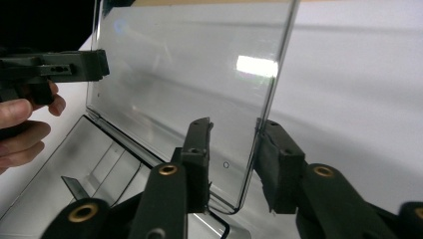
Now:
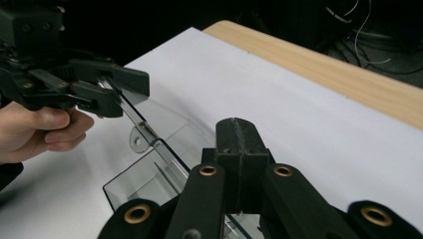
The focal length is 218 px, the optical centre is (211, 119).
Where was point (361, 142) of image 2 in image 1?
[315, 50]
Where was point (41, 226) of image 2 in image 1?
out of view
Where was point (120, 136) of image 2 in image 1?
[48, 157]
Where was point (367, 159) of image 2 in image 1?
[327, 70]
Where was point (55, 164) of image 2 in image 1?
out of view
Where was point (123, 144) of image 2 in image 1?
[51, 165]
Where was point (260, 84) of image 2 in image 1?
[185, 34]
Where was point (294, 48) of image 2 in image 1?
out of view
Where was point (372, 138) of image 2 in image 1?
[330, 39]
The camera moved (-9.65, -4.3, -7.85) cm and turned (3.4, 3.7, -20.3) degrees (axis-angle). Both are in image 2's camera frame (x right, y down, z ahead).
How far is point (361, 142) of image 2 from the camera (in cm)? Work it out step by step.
In image 1: (315, 50)
Lens distortion: small
With the camera's turn undone = (315, 50) rotated by (-3.4, -3.7, 20.3) degrees = (312, 102)
Disparity in x = 312 − 361 = -49 px
Pixels from centre = 312 − 211 = 101 px
Depth = (focal length × move right − pixels from centre × move ahead) ÷ disparity = (218 × (-9.65) − 101 × (-7.85)) ÷ (-49) = (-2103.7 − (-792.85)) ÷ (-49) = -1310.85 ÷ (-49) = 26.8 cm
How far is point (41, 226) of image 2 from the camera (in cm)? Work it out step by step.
In image 1: out of view, so can't triangulate
Depth ≈ 27.9 cm
